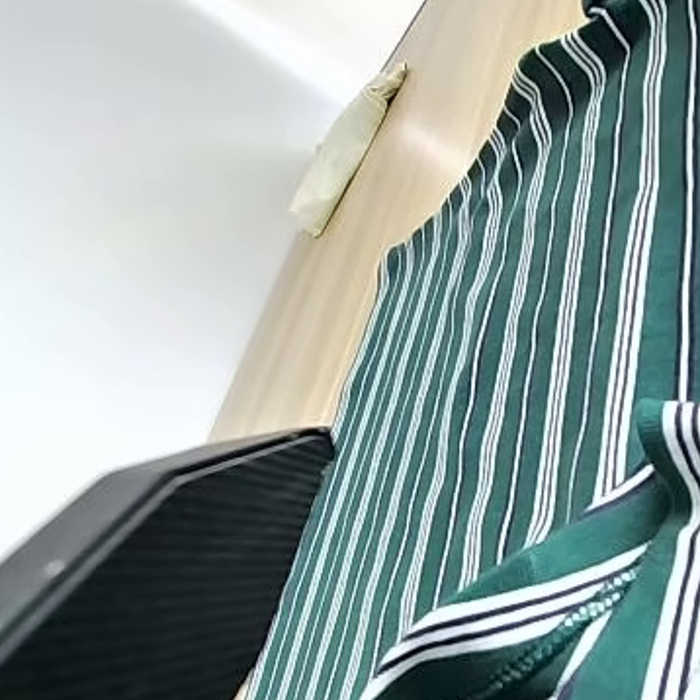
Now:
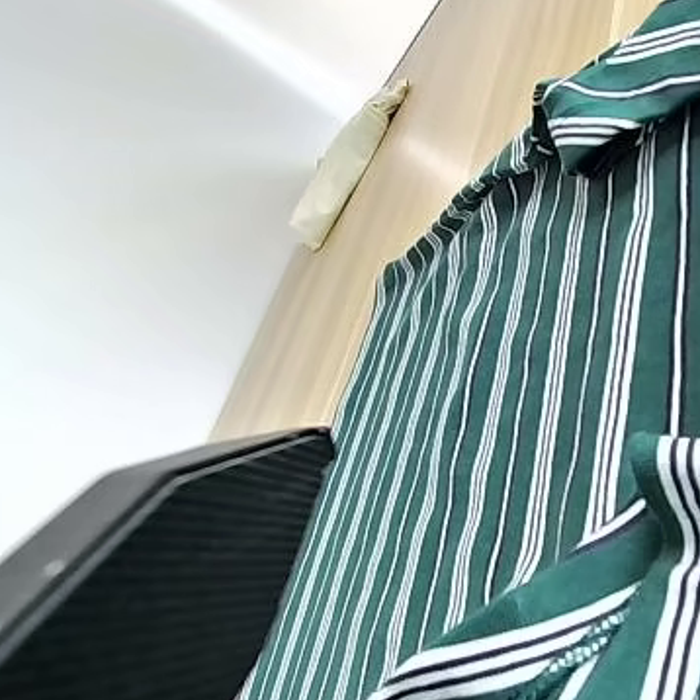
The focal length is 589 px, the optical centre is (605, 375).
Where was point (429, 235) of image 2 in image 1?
[433, 215]
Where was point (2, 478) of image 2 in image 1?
[7, 468]
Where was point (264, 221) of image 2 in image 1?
[264, 209]
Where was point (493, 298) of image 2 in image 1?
[499, 275]
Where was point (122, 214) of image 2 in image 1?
[120, 202]
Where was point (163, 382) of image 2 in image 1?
[165, 371]
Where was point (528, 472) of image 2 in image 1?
[538, 441]
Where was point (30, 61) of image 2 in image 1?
[25, 49]
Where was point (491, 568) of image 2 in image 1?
[503, 545]
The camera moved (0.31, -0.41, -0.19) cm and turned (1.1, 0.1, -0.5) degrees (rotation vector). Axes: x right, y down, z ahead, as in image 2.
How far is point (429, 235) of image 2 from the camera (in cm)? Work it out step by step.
In image 1: (433, 215)
Lens distortion: small
Without the rotation = (433, 215) rotated by (-1.1, -0.1, 0.5) degrees = (434, 226)
Shift in y = 226 − 235 = -9 px, too small to triangulate
Depth by eye ≈ 37.8 cm
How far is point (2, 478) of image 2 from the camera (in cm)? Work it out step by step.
In image 1: (7, 468)
Lens distortion: small
Without the rotation = (7, 468) rotated by (-1.1, -0.1, 0.5) degrees = (2, 475)
Shift in y = 475 − 478 = -3 px, too small to triangulate
Depth by eye ≈ 58.0 cm
